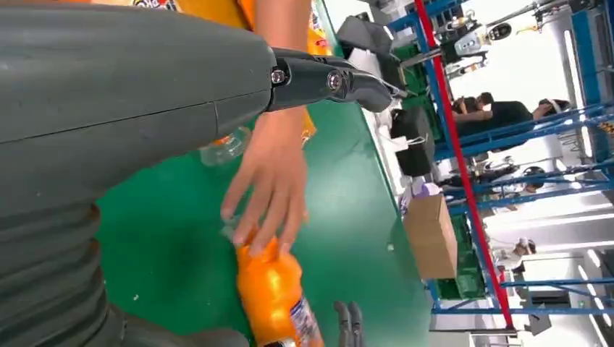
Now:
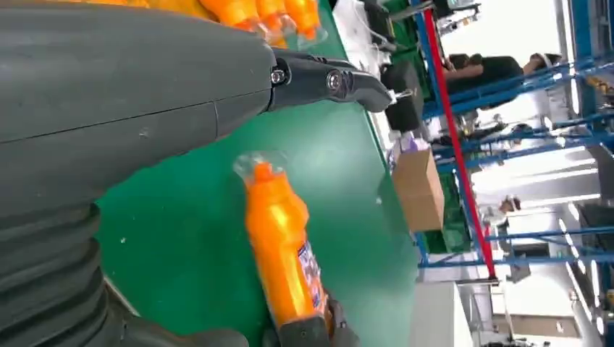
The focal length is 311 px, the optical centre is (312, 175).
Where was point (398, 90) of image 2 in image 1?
[410, 136]
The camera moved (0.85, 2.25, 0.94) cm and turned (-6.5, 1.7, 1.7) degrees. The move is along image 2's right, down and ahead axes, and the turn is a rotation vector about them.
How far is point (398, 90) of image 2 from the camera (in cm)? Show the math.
In image 1: (410, 136)
Lens distortion: small
Corrected for the turn = (410, 136) rotated by (6.5, -1.7, -1.7) degrees = (400, 97)
Parallax in y = 97 - 90 = 7 px, too small to triangulate
Depth by eye ≈ 108.5 cm
